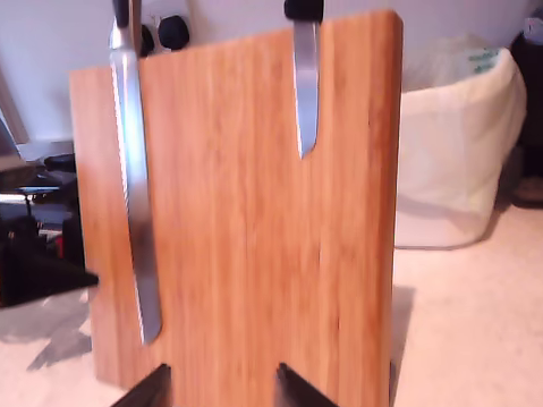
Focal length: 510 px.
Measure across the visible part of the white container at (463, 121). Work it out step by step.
Actual size ≈ 23.4 cm
Edge pixels: (457, 245), (466, 40)
Apparent size = √((466 - 457)² + (245 - 40)²) = 205 px
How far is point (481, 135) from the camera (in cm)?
48.0
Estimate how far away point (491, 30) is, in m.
0.599
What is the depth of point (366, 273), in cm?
30.5
